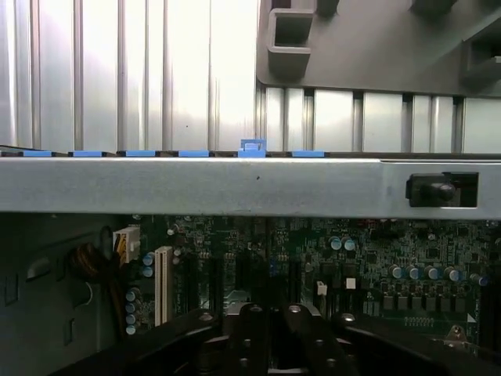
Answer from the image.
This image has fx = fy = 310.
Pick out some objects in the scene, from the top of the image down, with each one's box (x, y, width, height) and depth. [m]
- gray plastic tray: [257, 0, 244, 97]; 0.239 m
- green circuit board: [128, 215, 371, 128]; 0.230 m

